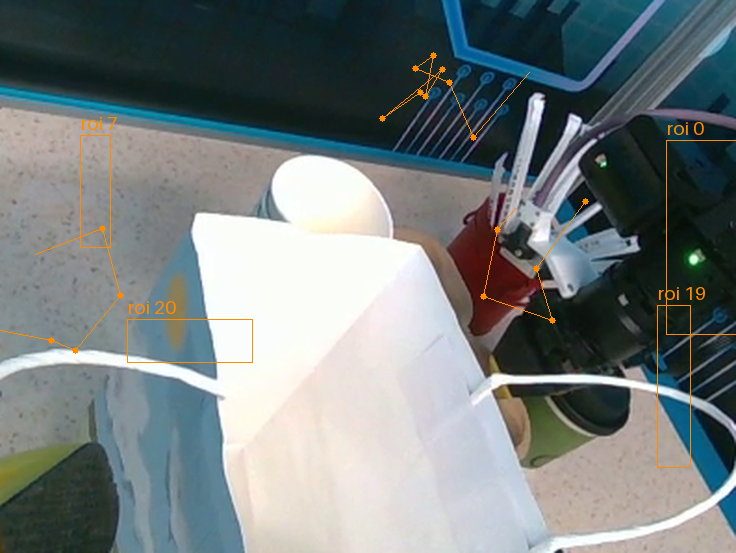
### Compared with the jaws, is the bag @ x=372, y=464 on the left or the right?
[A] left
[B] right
[A] left

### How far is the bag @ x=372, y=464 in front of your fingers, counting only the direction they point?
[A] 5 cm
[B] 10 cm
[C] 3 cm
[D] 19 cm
[D] 19 cm

